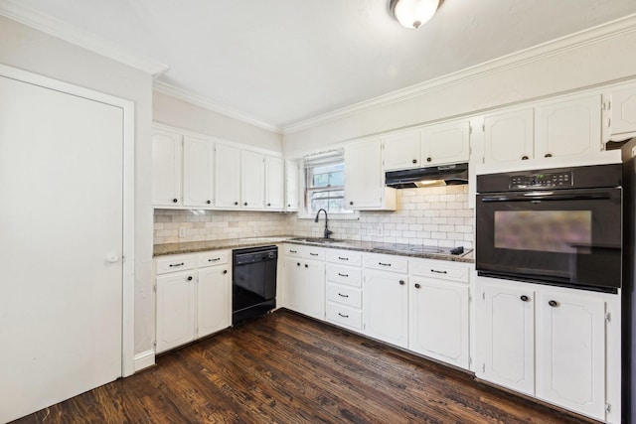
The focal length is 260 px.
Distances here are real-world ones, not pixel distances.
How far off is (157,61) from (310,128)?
195cm

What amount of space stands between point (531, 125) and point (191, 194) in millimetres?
3232

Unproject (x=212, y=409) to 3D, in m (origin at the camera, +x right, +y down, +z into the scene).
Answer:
(-0.72, 1.34, 1.80)

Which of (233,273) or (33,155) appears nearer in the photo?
(33,155)

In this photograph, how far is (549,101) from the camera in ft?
6.77

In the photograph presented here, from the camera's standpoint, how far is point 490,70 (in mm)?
2281

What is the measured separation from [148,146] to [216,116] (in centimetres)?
112

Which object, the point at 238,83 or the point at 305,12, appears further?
the point at 238,83

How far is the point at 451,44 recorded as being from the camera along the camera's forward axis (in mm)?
2020

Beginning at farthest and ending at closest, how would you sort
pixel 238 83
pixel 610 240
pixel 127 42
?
pixel 238 83, pixel 127 42, pixel 610 240

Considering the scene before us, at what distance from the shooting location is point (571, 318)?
67.9 inches

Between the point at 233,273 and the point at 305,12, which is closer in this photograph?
the point at 305,12

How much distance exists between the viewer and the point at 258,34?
193 cm

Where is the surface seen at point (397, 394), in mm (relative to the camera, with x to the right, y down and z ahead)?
(587, 1341, 1943)

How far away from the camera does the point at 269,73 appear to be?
248 cm

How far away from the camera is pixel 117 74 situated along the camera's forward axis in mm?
2137

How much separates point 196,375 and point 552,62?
12.3 feet

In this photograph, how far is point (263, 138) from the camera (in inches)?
150

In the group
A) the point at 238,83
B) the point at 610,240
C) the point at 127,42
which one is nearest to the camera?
the point at 610,240

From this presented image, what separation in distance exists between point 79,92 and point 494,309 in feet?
11.4

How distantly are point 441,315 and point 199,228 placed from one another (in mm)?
2791

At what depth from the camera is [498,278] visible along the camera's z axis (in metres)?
1.99

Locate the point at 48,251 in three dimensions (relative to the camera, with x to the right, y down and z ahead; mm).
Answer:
(-1852, 273, 1818)
